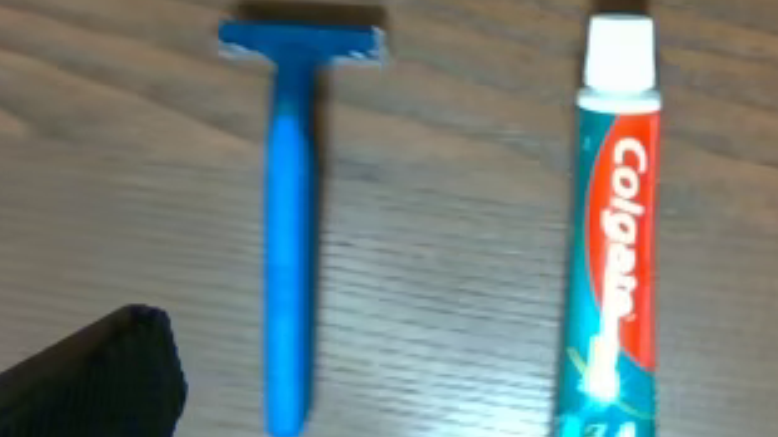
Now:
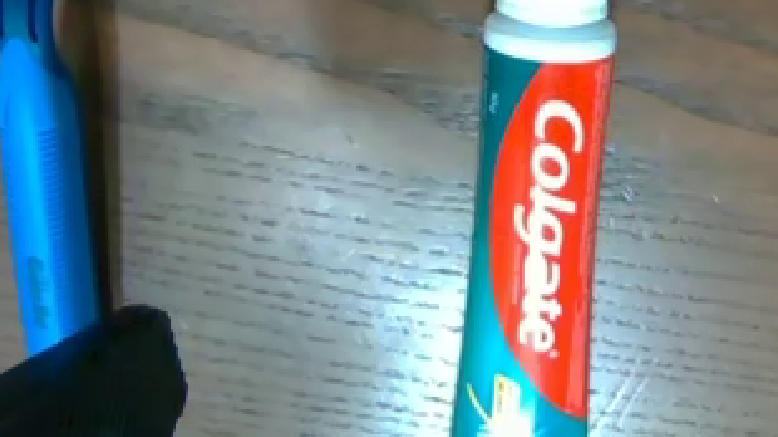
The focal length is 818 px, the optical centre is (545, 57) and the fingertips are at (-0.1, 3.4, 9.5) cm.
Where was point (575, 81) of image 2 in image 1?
[639, 125]
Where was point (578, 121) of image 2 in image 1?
[642, 151]
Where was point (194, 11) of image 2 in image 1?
[384, 99]
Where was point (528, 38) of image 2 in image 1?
[607, 100]
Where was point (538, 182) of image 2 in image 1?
[617, 193]
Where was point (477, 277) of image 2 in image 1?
[576, 265]
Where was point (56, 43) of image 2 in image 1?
[307, 121]
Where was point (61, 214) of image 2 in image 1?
[299, 237]
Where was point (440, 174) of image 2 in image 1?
[542, 204]
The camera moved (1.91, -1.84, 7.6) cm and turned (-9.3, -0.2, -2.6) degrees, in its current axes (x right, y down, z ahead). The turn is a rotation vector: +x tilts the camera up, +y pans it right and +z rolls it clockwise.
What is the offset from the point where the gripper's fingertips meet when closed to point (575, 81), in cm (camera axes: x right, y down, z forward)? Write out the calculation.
Same point in image 1: (639, 125)
Lens distortion: small
Without the rotation = (639, 125) rotated by (9.3, 0.2, 2.6) degrees = (642, -4)
Parallax in y = -4 - 81 = -85 px
Pixels from centre = -4 - 57 = -61 px
Depth = (focal length · move down - pixels from centre · move ahead) / parallax = (818 · (-1.84) - (-61) · 7.6) / (-85) = (-1505.12 - (-463.6)) / (-85) = -1041.52 / (-85) = 12.3 cm
Right of the camera = (x - centre x) · depth / focal length = (575 - 545) · 12.3 / 818 = 0.5 cm
Down from the camera = (y - centre y) · depth / focal length = (81 - 57) · 12.3 / 818 = 0.4 cm
From the fingertips = (right, down, depth) - fingertips = (0.5, 0.4, 12.3) - (-0.1, 3.4, 9.5) = (0.6, -3.0, 2.8) cm
Between the fingers? no
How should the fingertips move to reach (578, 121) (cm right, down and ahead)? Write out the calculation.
Same point in image 1: (642, 151)
Lens distortion: small
Without the rotation = (642, 151) rotated by (9.3, 0.2, 2.6) degrees = (643, 22)
Parallax in y = 22 - 121 = -99 px
Pixels from centre = 22 - 57 = -35 px
Depth = (focal length · move down - pixels from centre · move ahead) / parallax = (818 · (-1.84) - (-35) · 7.6) / (-99) = (-1505.12 - (-266)) / (-99) = -1239.12 / (-99) = 12.5 cm
Right of the camera = (x - centre x) · depth / focal length = (578 - 545) · 12.5 / 818 = 0.5 cm
Down from the camera = (y - centre y) · depth / focal length = (121 - 57) · 12.5 / 818 = 1.0 cm
From the fingertips = (right, down, depth) - fingertips = (0.5, 1.0, 12.5) - (-0.1, 3.4, 9.5) = (0.6, -2.4, 3.0) cm
Between the fingers? no
